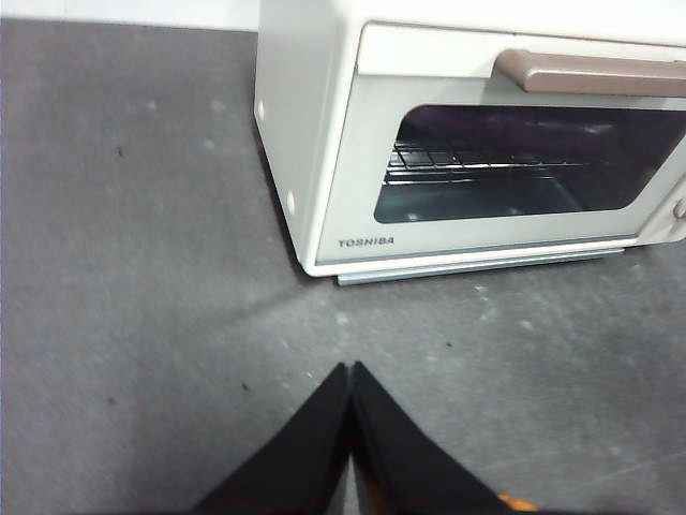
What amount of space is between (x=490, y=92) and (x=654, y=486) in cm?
26.5

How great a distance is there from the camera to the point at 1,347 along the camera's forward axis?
28.8 cm

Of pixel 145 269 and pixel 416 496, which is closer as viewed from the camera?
pixel 416 496

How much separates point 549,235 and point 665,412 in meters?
0.151

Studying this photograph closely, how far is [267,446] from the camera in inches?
3.29

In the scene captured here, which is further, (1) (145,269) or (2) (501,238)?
(2) (501,238)

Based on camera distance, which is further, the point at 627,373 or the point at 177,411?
the point at 627,373

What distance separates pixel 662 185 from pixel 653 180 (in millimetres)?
13

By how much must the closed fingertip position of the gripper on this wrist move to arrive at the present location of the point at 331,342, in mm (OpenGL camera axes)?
(-15, -29, -213)

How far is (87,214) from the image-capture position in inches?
14.82

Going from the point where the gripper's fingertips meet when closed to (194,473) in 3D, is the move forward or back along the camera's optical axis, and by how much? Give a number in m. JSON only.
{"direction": "forward", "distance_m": 0.137}

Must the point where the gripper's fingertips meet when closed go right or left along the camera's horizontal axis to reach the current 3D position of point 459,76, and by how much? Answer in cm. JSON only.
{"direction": "right", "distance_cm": 5.5}

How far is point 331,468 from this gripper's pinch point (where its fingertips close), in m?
0.034

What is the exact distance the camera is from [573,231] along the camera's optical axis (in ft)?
1.304

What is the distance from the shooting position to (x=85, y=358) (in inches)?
11.55

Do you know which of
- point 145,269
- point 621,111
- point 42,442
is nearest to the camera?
point 42,442

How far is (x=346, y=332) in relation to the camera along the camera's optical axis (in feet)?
1.132

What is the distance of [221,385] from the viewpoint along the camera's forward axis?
0.299 metres

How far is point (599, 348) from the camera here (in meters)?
0.382

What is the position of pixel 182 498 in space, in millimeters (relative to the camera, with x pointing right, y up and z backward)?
(-86, -123, -251)

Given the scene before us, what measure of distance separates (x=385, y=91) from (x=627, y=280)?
1.065ft

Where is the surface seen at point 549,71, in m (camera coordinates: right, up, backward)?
(0.094, 0.089, -0.232)

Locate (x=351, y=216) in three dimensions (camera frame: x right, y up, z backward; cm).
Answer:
(0.0, 2.7, -31.0)

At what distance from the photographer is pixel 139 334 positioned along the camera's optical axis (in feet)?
1.025

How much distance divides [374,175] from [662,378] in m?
0.277

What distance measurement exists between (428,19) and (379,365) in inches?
8.35

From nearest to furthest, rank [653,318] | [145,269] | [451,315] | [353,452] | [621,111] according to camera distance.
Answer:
1. [353,452]
2. [621,111]
3. [145,269]
4. [451,315]
5. [653,318]
